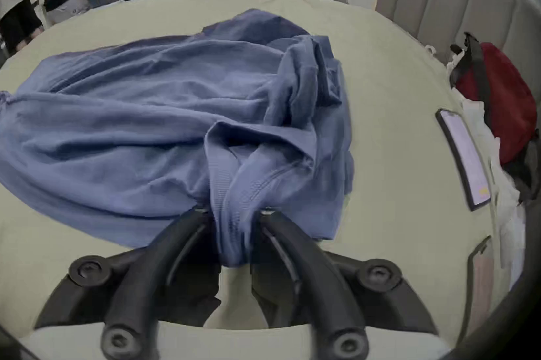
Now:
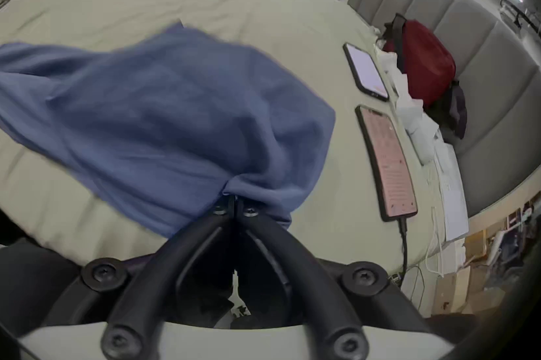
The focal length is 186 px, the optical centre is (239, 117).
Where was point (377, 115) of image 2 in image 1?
out of view
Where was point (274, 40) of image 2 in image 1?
[378, 185]
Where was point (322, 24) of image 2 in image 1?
[396, 74]
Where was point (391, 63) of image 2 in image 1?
[479, 120]
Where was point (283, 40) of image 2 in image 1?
[388, 174]
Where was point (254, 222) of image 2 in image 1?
on the gripper
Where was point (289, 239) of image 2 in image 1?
on the gripper
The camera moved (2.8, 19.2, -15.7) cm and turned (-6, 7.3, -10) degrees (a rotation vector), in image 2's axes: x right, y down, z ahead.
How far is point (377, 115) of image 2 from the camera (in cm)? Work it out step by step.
In image 1: out of view, so can't triangulate
Estimated depth ≈ 23.4 cm
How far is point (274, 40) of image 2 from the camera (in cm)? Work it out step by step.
In image 1: (378, 185)
Lens distortion: too large to triangulate
Estimated depth ≈ 29.6 cm
